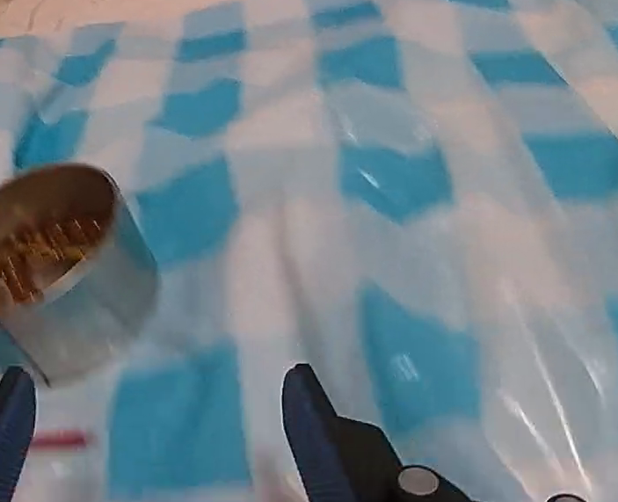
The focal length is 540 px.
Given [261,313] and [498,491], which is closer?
[498,491]

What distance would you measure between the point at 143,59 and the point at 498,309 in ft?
1.081

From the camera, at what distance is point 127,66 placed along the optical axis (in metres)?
0.381

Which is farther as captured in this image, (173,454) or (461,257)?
(461,257)

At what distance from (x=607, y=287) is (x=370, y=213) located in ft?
0.336

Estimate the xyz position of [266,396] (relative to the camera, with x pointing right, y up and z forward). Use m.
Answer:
(-0.013, -0.051, 0.184)

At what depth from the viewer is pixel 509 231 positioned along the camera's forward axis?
0.690ft

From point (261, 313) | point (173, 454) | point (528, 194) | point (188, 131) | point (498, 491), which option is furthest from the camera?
point (188, 131)

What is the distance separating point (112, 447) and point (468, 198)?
0.175 metres

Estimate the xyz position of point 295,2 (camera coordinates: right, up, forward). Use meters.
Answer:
(-0.002, 0.217, 0.443)

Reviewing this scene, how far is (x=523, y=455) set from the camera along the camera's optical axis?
0.511 feet

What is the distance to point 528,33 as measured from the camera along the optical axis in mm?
352

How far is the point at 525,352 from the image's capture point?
0.176 metres

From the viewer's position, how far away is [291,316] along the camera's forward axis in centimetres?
20.0

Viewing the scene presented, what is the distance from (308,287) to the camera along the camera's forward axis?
7.73 inches

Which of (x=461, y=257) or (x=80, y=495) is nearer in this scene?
(x=80, y=495)

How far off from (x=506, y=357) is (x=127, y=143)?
9.58 inches

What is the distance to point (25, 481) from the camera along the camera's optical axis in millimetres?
174

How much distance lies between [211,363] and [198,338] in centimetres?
1.5

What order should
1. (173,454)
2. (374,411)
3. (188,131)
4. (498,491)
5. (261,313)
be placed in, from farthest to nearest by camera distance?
(188,131), (261,313), (173,454), (374,411), (498,491)

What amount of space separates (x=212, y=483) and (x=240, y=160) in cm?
15.6

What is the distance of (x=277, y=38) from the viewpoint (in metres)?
0.400

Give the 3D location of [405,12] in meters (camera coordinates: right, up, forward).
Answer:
(0.079, 0.171, 0.368)
